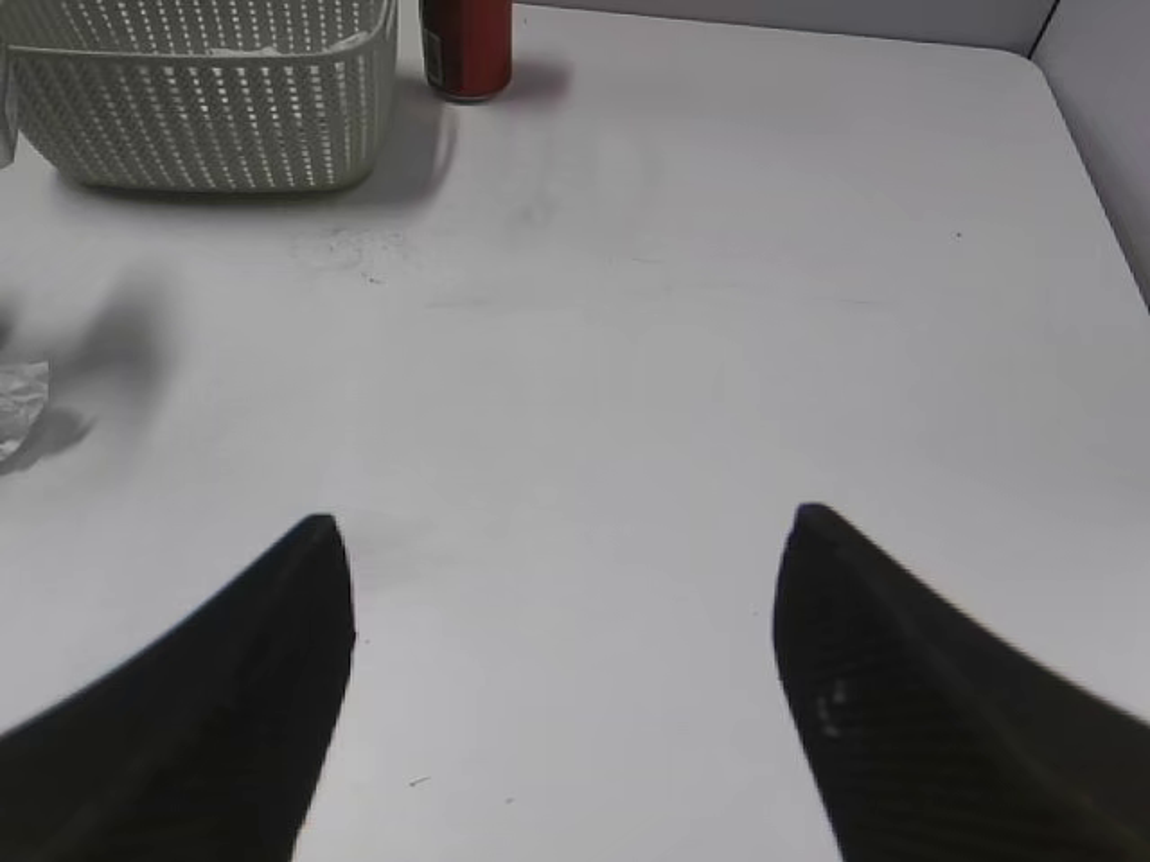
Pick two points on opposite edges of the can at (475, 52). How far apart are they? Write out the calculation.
Physical span: about 5.2 cm
Opposite edges: (424, 52), (511, 52)
Apparent span = 511 - 424 = 87 px
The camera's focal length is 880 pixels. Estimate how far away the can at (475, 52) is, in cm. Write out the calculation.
Depth = focal length * physical span / apparent span = 880 * 5.2 / 87 = 52.6 cm
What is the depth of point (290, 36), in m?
0.55
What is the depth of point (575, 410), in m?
0.40
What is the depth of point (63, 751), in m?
0.07
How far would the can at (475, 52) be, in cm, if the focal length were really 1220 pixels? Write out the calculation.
Depth = focal length * physical span / apparent span = 1220 * 5.2 / 87 = 72.9 cm
